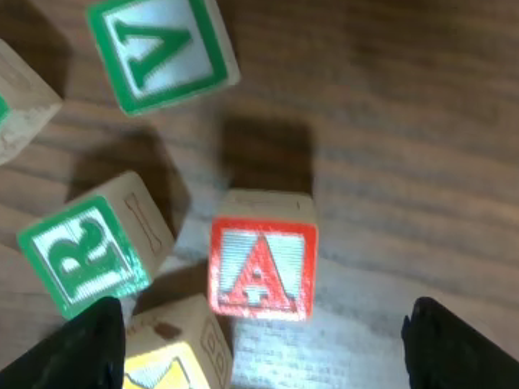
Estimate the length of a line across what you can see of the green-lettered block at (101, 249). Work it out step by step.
Real size ≈ 3.0 cm
Opposite edges: (74, 201), (127, 294)
Size in the image = √((127 - 74)² + (294 - 201)²) = 107 px
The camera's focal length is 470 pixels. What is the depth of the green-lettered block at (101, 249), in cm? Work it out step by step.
Distance = focal length · real size / size in the image = 470 · 3.0 / 107 = 13.2 cm
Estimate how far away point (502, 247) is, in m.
0.16
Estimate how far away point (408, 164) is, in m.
0.15
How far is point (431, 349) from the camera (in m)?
0.08
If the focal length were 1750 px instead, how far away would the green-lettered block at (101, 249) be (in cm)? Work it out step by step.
Distance = focal length · real size / size in the image = 1750 · 3.0 / 107 = 49.1 cm
